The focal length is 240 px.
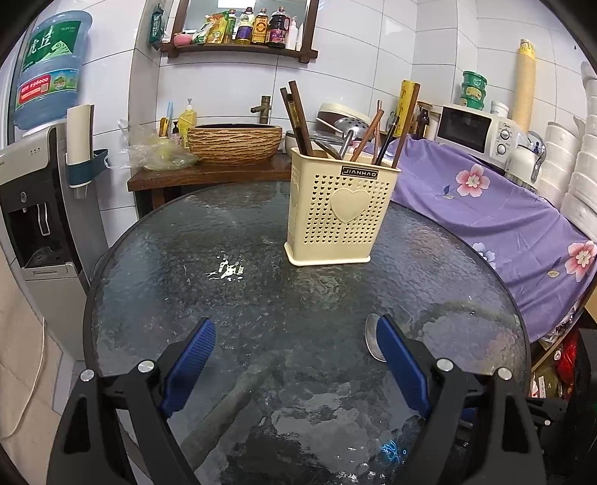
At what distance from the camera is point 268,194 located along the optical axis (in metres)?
0.586

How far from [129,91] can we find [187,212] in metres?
0.573

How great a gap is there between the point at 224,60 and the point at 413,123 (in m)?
1.072

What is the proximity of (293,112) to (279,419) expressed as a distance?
0.301 m

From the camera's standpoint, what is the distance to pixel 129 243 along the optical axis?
0.331 meters

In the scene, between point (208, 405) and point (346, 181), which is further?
point (346, 181)

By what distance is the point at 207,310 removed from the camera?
0.807ft

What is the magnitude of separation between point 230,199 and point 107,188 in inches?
22.70

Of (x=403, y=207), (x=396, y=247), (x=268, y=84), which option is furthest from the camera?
(x=268, y=84)

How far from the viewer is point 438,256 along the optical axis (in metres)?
0.430

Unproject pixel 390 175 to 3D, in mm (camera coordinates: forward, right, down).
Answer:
(292, 125, -92)

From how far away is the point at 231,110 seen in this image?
40.11 inches

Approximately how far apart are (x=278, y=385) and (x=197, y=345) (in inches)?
4.98

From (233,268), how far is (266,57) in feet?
3.794

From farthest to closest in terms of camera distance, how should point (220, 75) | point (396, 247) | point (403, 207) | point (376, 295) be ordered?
1. point (220, 75)
2. point (403, 207)
3. point (396, 247)
4. point (376, 295)

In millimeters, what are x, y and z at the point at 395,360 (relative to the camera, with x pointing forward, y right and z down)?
(87, 43, 52)

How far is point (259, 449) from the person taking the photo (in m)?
0.126

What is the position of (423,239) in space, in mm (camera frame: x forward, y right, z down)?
(488, 287, -10)

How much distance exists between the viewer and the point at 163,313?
0.229m

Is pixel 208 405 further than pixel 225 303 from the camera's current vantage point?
No

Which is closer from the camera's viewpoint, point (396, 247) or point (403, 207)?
point (396, 247)

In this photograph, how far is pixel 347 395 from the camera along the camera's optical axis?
0.585ft

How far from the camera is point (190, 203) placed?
495 mm
